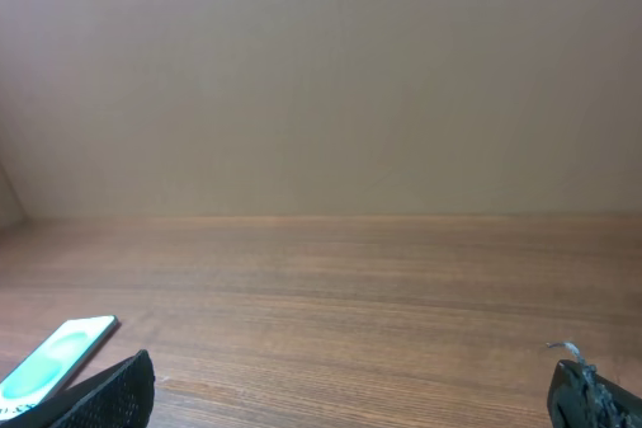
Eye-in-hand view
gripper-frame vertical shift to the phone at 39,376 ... down by 22.7cm
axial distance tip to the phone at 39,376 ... 22.8cm
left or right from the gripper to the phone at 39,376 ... left
